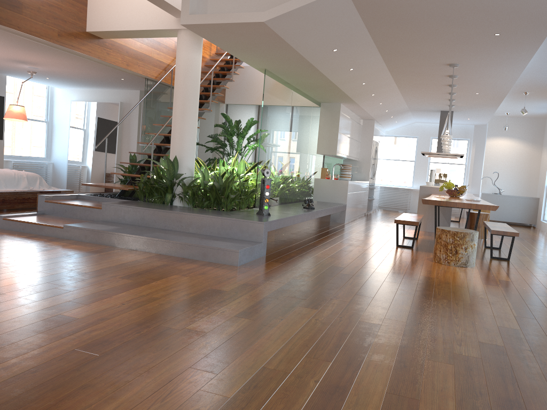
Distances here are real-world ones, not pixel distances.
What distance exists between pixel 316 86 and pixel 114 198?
350 centimetres

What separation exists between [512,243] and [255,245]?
137 inches

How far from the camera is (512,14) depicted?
4.38 metres

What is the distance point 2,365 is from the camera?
2048 mm

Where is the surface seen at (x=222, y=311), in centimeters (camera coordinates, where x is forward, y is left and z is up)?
(304, 33, -68)

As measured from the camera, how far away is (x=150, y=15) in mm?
6033

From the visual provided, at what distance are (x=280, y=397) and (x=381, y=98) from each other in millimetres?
7780

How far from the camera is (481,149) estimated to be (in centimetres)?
1276

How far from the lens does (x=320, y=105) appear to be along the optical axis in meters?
9.11

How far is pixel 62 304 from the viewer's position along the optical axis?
2927 mm

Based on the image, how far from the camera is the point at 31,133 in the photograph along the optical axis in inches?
407

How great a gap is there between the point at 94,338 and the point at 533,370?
2.28 m

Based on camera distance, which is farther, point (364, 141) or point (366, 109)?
point (364, 141)

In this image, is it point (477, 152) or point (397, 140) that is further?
point (397, 140)

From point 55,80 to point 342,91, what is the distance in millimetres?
5878

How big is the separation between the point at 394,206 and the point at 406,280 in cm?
958

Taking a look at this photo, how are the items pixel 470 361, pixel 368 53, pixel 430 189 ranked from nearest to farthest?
1. pixel 470 361
2. pixel 368 53
3. pixel 430 189

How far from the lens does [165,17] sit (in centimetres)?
596

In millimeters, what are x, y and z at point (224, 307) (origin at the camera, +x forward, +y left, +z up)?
(3124, 322, -678)

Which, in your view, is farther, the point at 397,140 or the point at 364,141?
the point at 397,140

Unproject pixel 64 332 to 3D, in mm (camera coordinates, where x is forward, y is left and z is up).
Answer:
(2472, 1091, -668)

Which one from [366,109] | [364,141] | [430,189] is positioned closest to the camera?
[430,189]

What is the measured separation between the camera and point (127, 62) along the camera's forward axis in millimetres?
7253
